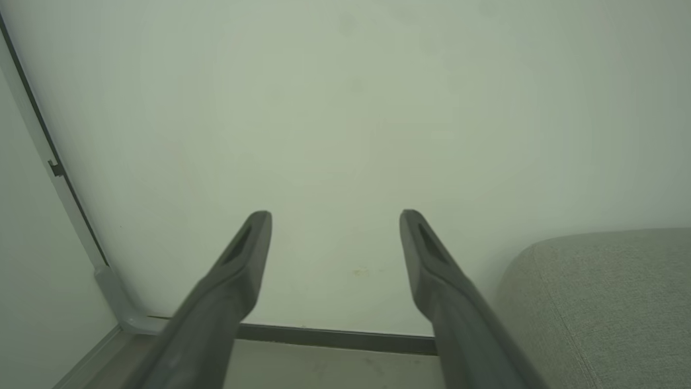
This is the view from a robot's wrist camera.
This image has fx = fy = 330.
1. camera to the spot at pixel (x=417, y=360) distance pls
The spot at pixel (x=417, y=360) has a depth from the camera of 67.5 cm.
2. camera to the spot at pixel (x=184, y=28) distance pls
The spot at pixel (x=184, y=28) has a depth from the camera of 54.0 cm.
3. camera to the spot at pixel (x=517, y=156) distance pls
The spot at pixel (x=517, y=156) has a depth from the camera of 48.6 cm.
